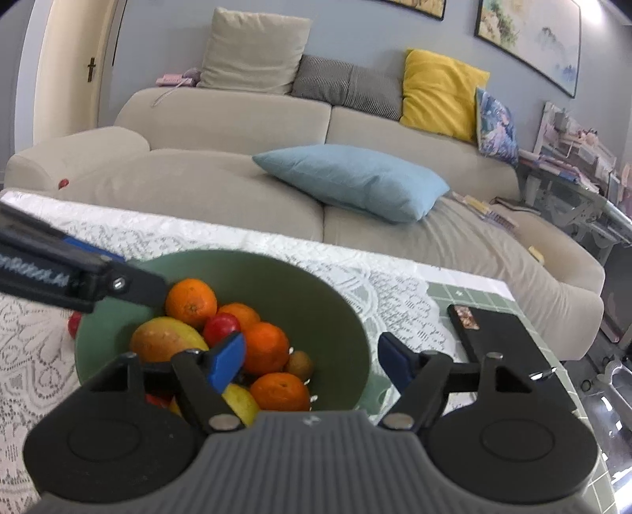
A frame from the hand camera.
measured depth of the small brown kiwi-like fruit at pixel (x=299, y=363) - 23.1 cm
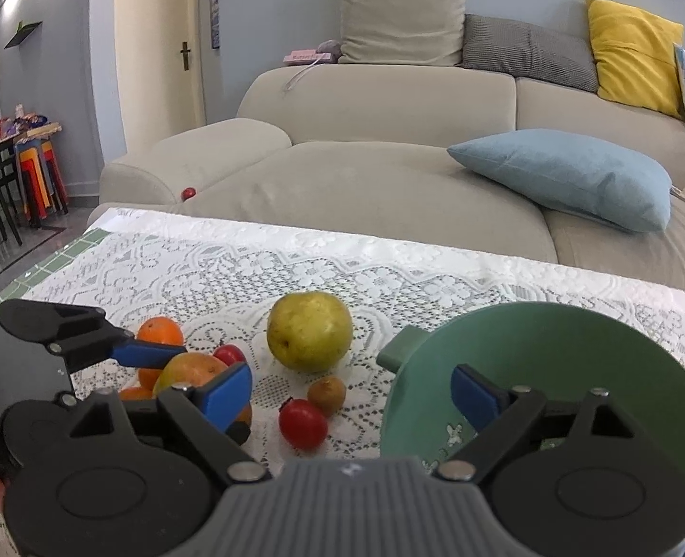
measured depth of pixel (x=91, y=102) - 163.6 cm
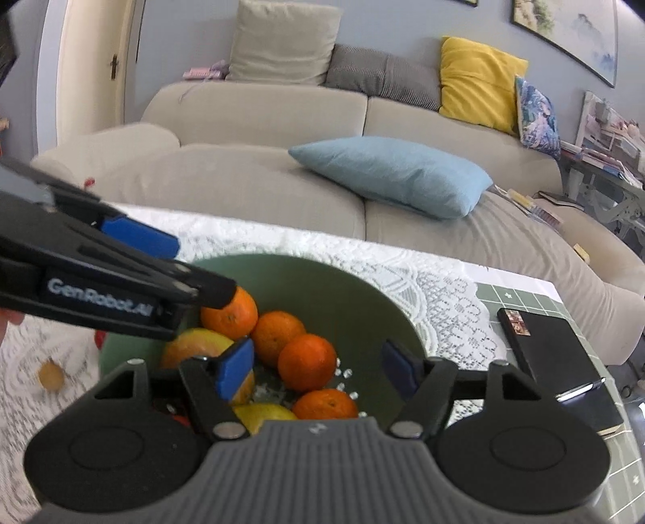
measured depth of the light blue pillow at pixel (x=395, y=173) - 60.5 cm
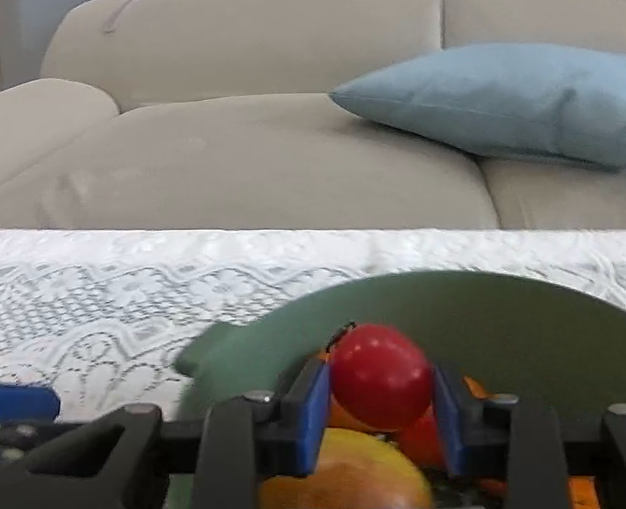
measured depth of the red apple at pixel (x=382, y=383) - 13.7 cm
